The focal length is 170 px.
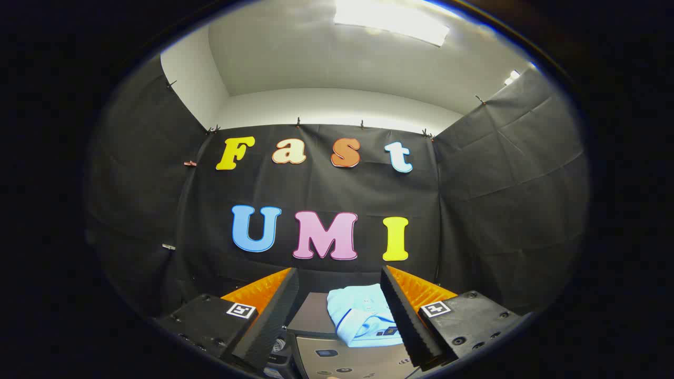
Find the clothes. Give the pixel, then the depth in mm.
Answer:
(360, 315), 310 mm

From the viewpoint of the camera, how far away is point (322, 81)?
1.823 metres

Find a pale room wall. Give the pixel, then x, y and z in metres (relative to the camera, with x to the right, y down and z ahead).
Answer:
(337, 108), at (-0.048, -1.193, 1.781)

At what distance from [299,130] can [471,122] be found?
1.239 m

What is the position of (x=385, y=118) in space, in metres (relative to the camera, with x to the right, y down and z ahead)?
(0.515, -1.040, 1.771)

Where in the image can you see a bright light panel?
(389,18)

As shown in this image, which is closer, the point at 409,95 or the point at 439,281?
the point at 439,281

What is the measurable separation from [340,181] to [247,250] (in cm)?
70.6

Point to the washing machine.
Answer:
(347, 360)

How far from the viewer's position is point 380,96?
198.3 cm

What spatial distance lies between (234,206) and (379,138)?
3.675ft

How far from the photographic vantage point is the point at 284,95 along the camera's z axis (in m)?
1.855

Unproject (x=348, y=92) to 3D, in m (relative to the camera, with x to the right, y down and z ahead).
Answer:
(0.102, -1.635, 1.951)

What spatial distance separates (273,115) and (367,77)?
53.00 inches

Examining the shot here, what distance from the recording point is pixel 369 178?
3.427ft

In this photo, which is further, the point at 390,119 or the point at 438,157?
the point at 390,119

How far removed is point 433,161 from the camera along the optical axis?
1139mm

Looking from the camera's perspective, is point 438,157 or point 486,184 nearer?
point 486,184

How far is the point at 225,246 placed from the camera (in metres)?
0.788

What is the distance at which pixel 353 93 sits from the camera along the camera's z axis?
1.941 meters

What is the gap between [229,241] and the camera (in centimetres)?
80.4

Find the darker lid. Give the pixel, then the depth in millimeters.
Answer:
(311,316), 324 millimeters

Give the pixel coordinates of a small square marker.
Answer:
(241, 310)
